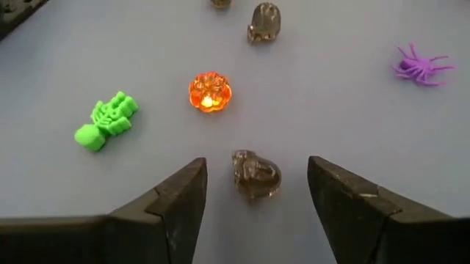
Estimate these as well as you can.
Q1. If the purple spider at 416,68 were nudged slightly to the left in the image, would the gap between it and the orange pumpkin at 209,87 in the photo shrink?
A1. yes

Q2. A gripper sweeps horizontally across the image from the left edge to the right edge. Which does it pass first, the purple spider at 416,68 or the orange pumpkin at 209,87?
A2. the orange pumpkin

